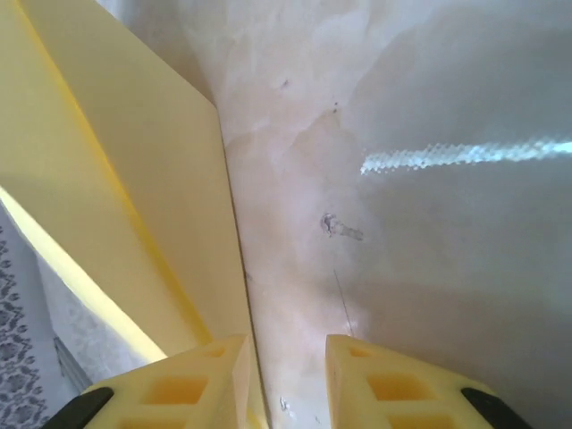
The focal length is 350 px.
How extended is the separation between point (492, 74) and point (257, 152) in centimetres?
7.1

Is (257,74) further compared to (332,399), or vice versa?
(257,74)

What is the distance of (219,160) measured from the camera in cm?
12.8

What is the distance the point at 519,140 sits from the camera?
6.3 cm

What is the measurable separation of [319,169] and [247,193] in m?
0.036

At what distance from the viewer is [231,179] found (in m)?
0.131

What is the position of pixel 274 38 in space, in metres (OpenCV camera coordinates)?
(-0.003, -0.052, 0.102)

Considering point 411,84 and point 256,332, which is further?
point 256,332

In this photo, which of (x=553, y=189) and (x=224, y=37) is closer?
(x=553, y=189)

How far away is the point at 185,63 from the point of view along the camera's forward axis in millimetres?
139

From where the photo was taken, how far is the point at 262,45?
0.106 meters

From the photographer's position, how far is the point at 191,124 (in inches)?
4.78

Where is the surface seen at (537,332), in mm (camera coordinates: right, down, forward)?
(48, 22, 66)

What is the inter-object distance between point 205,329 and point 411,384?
0.231ft

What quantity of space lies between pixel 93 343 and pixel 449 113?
41.4 cm

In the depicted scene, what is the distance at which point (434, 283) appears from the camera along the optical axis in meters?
0.080

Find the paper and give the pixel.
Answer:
(134, 179)

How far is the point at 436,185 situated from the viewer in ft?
0.248
